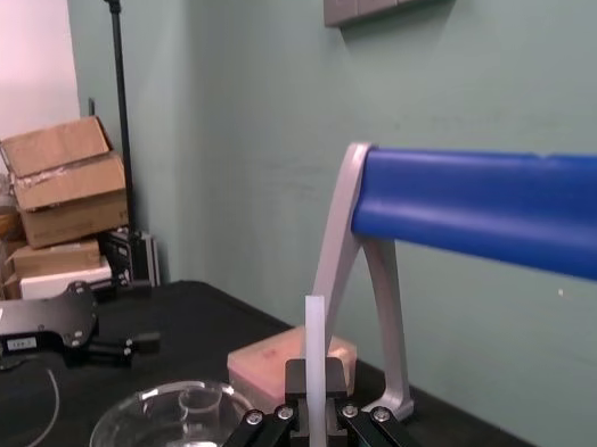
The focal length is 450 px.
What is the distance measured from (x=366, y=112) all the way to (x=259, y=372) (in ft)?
1.85

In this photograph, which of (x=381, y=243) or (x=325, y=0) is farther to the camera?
(x=325, y=0)

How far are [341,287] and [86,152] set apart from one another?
5.239 ft

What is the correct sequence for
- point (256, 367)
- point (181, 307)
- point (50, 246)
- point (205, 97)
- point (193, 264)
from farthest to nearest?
1. point (50, 246)
2. point (193, 264)
3. point (205, 97)
4. point (181, 307)
5. point (256, 367)

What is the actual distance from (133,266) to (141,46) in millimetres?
852

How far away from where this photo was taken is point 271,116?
106.8 cm

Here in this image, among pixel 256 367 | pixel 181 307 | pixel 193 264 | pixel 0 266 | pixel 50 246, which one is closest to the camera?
pixel 256 367

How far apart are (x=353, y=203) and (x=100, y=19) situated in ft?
6.62

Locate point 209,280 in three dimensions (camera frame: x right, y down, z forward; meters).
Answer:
(-0.293, 0.186, 1.463)

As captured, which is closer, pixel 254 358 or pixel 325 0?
pixel 254 358

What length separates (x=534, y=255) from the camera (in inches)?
10.31

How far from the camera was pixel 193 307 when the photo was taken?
739mm

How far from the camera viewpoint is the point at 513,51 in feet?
2.06

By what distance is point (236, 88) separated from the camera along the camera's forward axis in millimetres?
1165

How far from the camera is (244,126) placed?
45.88 inches

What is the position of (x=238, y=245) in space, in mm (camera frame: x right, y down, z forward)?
(-172, 62, 1286)

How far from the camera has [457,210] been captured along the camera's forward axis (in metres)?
0.30

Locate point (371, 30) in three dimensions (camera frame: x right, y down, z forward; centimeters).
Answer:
(13.2, -35.0, 80.2)

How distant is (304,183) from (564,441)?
65.5 centimetres

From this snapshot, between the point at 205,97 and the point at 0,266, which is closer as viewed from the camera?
the point at 205,97

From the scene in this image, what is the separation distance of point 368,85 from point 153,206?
1.15 metres

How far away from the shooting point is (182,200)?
4.993ft

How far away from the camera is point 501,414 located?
0.73 meters
